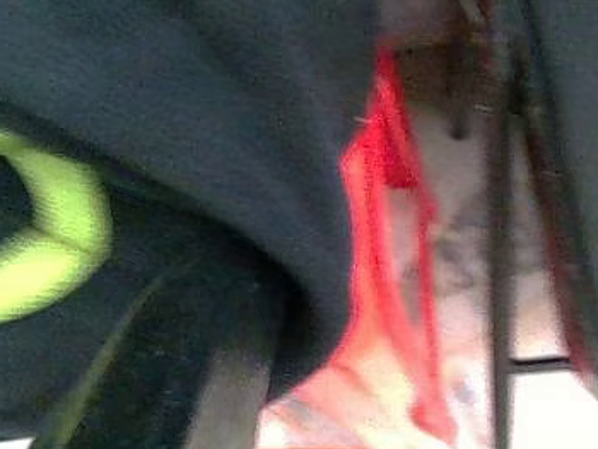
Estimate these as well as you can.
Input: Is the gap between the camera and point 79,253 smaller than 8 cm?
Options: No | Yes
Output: No
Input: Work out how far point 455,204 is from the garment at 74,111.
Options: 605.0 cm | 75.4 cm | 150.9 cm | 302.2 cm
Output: 75.4 cm
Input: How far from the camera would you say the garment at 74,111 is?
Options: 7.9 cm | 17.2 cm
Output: 7.9 cm
